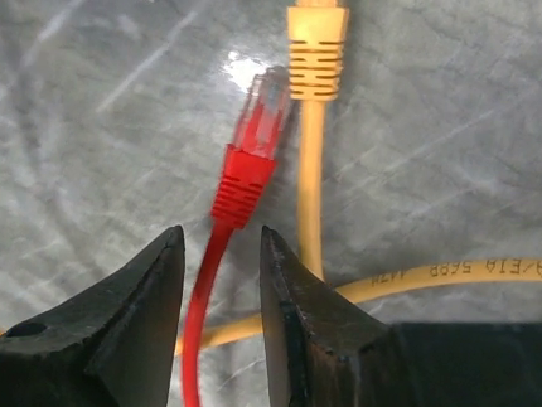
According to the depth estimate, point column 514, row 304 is 5.6 in from the camera.
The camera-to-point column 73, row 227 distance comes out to 7.1 in.
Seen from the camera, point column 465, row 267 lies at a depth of 5.2 in.
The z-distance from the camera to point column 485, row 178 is 5.2 in.
